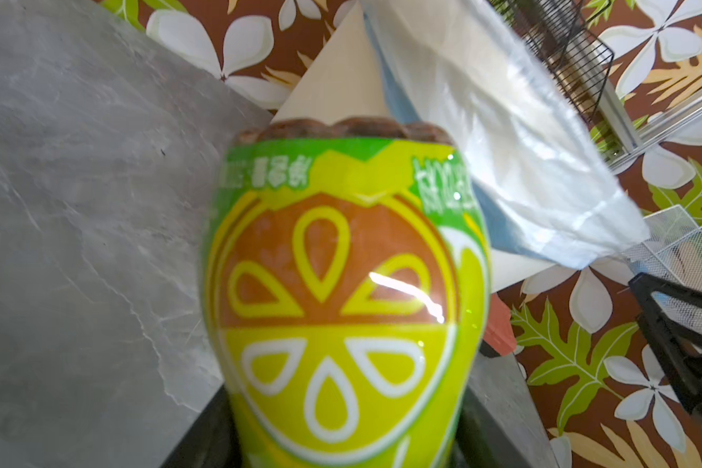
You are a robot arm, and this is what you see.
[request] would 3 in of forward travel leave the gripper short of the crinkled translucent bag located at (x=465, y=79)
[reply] Yes
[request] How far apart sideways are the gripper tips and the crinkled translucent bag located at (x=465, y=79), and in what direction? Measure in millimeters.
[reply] Right 53 mm
